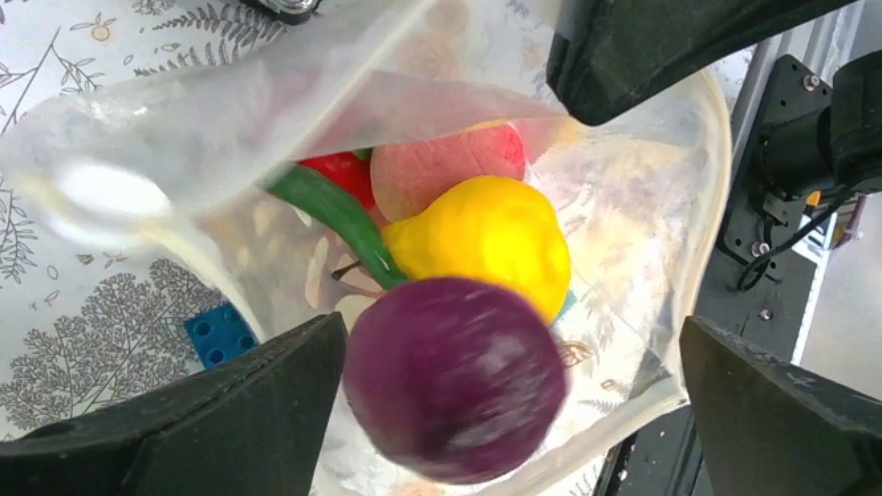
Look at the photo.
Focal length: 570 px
(1) Taking the red chili at pixel [341, 169] as zero, is the gripper's sideways error toward the camera's left or right?
a) right
b) left
Solution: a) right
(2) Where should a robot be, right or left of the long green vegetable at pixel [303, 188], to pull it away from the side edge of the picture it's nearest?
a) right
b) left
Solution: a) right
